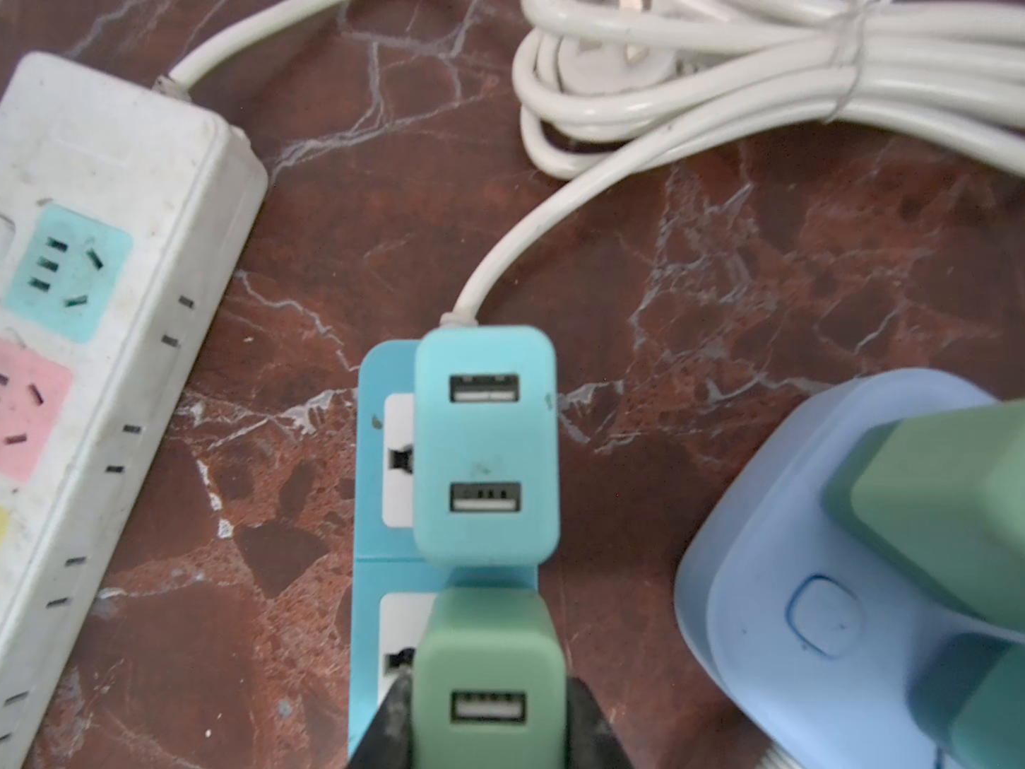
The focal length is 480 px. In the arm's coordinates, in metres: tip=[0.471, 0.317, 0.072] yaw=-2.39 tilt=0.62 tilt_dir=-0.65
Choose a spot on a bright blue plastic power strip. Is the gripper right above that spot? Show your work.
Bright blue plastic power strip: pixel (374, 454)
Going straight down, the gripper lands at: (476, 700)
Offset right in the image ≈ -0.029 m
Offset up in the image ≈ 0.048 m
Image right, in the arm's axes = (cos(yaw), sin(yaw)) = (cos(-2.39), sin(-2.39)) = (-0.731, -0.683)
Image up, in the arm's axes = (-sin(yaw), cos(yaw)) = (0.683, -0.731)
Move = offset right × image right + offset up × image up = -0.029 × (-0.731, -0.683) + 0.048 × (0.683, -0.731) = (0.054, -0.015) m
New position = tip + move = (0.471, 0.317) + (0.054, -0.015) = (0.525, 0.302) m
Distance to move = √(0.054² + (-0.015)²) = 0.056 m
Lined up (within 0.02 m)? 0.056 ≥ 0.02, so no
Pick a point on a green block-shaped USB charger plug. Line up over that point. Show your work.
Green block-shaped USB charger plug: pixel (487, 661)
Going straight down, the gripper lands at: (476, 700)
Offset right in the image ≈ 0.004 m
Offset up in the image ≈ 0.013 m
Image right, in the arm's axes = (cos(yaw), sin(yaw)) = (cos(-2.39), sin(-2.39)) = (-0.731, -0.683)
Image up, in the arm's axes = (-sin(yaw), cos(yaw)) = (0.683, -0.731)
Move = offset right × image right + offset up × image up = 0.004 × (-0.731, -0.683) + 0.013 × (0.683, -0.731) = (0.006, -0.012) m
New position = tip + move = (0.471, 0.317) + (0.006, -0.012) = (0.477, 0.305) m
Distance to move = √(0.006² + (-0.012)²) = 0.013 m
Lined up to begin with (within 0.02 m)? 0.013 < 0.02, so yes
